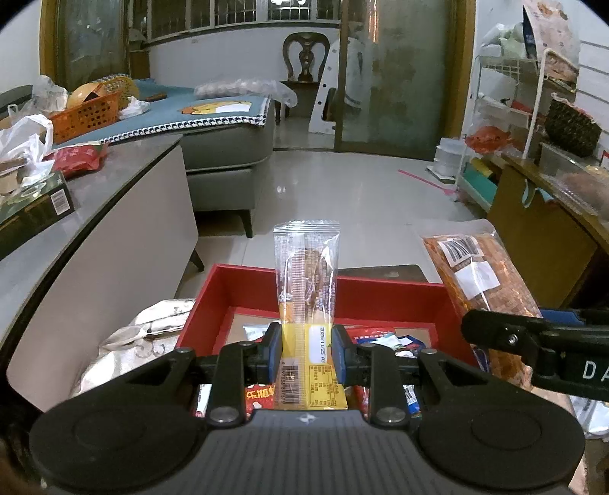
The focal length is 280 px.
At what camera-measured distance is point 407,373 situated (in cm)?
8.6

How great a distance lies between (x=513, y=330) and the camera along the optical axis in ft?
0.289

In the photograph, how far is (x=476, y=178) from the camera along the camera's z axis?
101.0cm

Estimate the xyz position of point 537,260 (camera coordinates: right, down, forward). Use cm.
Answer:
(60.3, -1.1, 56.1)

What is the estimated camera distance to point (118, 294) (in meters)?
0.362

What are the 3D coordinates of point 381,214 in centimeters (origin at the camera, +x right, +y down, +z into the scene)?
(29.8, -19.9, 109.9)

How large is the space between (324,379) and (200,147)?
71.6 centimetres

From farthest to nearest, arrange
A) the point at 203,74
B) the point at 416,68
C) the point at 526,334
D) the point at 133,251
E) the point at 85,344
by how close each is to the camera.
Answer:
the point at 203,74
the point at 416,68
the point at 133,251
the point at 85,344
the point at 526,334

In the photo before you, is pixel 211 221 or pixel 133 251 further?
pixel 211 221

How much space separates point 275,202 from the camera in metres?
1.146

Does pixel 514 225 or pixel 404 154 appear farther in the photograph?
pixel 404 154

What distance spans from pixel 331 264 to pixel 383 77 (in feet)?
5.858

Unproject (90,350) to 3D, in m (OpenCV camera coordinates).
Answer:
(-0.282, 0.112, 0.279)

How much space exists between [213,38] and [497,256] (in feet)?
10.555

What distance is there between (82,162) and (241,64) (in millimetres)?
2680

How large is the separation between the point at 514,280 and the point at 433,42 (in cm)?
190.3

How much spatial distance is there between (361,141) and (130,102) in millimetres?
1383

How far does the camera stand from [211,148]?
0.683 m

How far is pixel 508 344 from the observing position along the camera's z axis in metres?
0.090

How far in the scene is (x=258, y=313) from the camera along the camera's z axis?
34.2cm

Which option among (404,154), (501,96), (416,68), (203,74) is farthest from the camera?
(203,74)

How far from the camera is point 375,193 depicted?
1.249 meters

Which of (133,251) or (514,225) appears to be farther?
(514,225)
